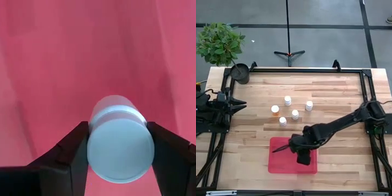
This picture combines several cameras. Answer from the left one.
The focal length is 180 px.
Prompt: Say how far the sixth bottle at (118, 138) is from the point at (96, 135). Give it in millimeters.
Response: 11 millimetres

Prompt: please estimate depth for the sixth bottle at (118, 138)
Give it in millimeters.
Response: 89 millimetres

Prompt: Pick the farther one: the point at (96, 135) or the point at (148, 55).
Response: the point at (148, 55)

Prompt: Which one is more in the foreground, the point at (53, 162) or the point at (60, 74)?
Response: the point at (53, 162)

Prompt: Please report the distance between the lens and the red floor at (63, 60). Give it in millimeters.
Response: 186 millimetres

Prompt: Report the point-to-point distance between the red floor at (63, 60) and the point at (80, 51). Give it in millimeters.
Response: 21 millimetres

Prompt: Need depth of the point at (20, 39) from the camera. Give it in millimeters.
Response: 190 millimetres

